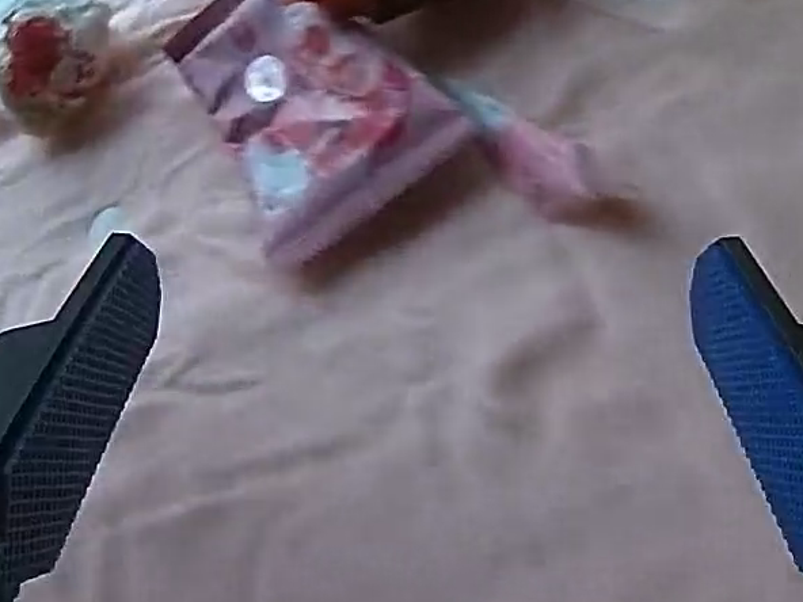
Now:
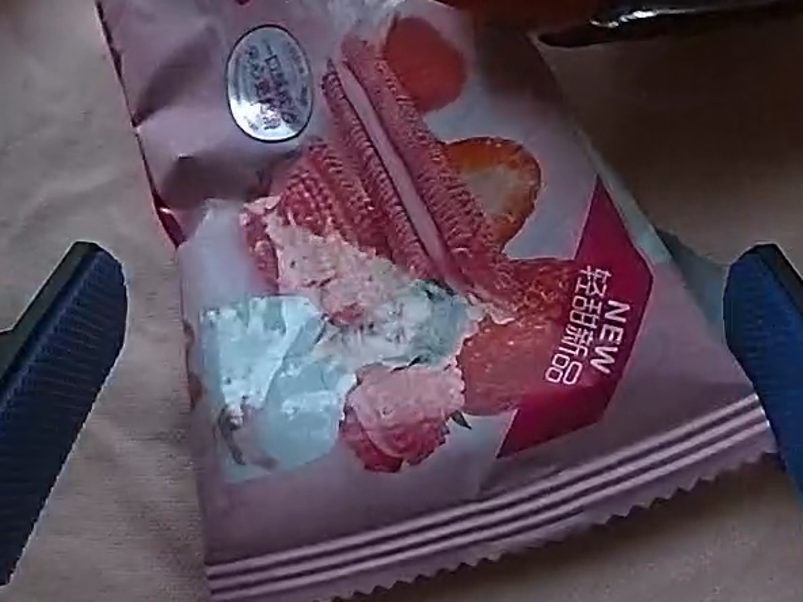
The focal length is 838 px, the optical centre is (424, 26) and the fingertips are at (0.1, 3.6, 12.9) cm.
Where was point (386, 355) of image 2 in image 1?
[322, 148]
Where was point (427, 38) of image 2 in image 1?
[319, 31]
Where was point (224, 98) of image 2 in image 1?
[247, 91]
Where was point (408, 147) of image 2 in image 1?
[319, 75]
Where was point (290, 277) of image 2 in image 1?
[286, 143]
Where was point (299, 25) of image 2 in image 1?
[272, 48]
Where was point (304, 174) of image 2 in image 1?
[284, 104]
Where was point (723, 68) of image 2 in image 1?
[458, 14]
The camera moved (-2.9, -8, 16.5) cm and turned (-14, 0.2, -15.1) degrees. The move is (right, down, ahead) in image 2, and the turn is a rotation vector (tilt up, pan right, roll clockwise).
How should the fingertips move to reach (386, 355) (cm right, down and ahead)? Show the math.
In image 1: (322, 148)
Lens distortion: significant, but it mostly cancels in the depth
Corrected for the turn = (322, 148) rotated by (14, -0.2, 15.1) degrees = (318, -87)
Disparity in y = -87 - 355 = -442 px
Pixels from centre = -87 - 26 = -113 px
Depth = (focal length * move down - pixels from centre * move ahead) / disparity = (838 * (-8) - (-113) * 16.5) / (-442) = (-6704 - (-1864.5)) / (-442) = -4839.5 / (-442) = 10.9 cm
Right of the camera ~ -0.5 cm
Down from the camera ~ 4.6 cm
From the fingertips = (right, down, depth) - fingertips = (-0.5, 4.6, 10.9) - (0.1, 3.6, 12.9) = (-0.6, 1.0, -2.0) cm
Between the fingers? yes
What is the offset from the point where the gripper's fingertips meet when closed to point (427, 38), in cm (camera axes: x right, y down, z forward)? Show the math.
In image 1: (319, 31)
Lens distortion: small
Corrected for the turn = (319, 31) rotated by (14, -0.2, 15.1) degrees = (342, -205)
Disparity in y = -205 - 38 = -243 px
Pixels from centre = -205 - 26 = -231 px
Depth = (focal length * move down - pixels from centre * move ahead) / disparity = (838 * (-8) - (-231) * 16.5) / (-243) = (-6704 - (-3811.5)) / (-243) = -2892.5 / (-243) = 11.9 cm
Right of the camera = (x - centre x) * depth / focal length = (427 - 424) * 11.9 / 838 = 0.0 cm
Down from the camera = (y - centre y) * depth / focal length = (38 - 26) * 11.9 / 838 = 0.2 cm
From the fingertips = (right, down, depth) - fingertips = (0.0, 0.2, 11.9) - (0.1, 3.6, 12.9) = (-0.1, -3.4, -1.0) cm
Between the fingers? no
